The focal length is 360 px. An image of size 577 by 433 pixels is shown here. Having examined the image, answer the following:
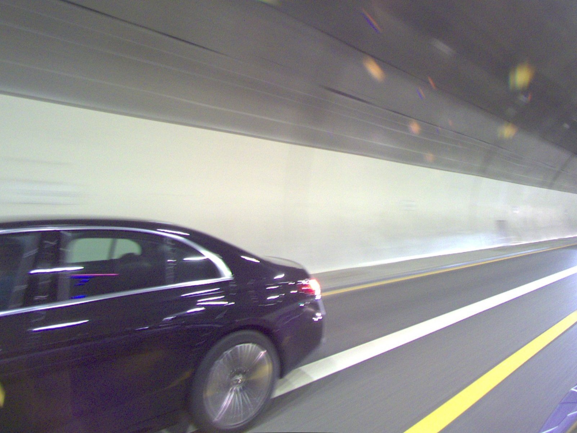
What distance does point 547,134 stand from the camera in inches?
638

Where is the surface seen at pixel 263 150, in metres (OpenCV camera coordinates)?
(-0.54, -1.39, 7.82)

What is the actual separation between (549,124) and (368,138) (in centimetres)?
1109

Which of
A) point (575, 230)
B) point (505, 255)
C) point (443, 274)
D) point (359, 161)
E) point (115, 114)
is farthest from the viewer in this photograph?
point (575, 230)

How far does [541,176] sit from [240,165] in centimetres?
1897

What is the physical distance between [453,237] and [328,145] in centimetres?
742

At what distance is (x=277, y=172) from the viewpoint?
8.20 m

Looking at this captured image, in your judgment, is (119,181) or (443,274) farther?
(443,274)

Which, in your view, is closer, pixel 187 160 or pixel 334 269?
pixel 187 160

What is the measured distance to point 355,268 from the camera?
933 centimetres

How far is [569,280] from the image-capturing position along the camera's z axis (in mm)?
8080

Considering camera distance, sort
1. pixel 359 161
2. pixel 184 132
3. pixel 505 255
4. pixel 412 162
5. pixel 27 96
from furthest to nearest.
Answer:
pixel 505 255 > pixel 412 162 > pixel 359 161 > pixel 184 132 > pixel 27 96

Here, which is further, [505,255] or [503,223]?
[503,223]

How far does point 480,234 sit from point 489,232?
1006mm

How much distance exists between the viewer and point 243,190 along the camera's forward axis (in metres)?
7.70

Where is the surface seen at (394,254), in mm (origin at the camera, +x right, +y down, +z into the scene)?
(3248, 1127, 10912)

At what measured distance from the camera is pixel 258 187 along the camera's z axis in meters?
7.94

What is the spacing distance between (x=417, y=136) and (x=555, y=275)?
5.09m

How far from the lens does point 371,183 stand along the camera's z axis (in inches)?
409

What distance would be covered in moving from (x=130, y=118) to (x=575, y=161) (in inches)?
981

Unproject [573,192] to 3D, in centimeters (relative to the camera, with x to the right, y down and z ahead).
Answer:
(1945, -161, 2410)

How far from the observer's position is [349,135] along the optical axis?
9230 millimetres

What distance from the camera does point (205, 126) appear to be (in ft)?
22.4
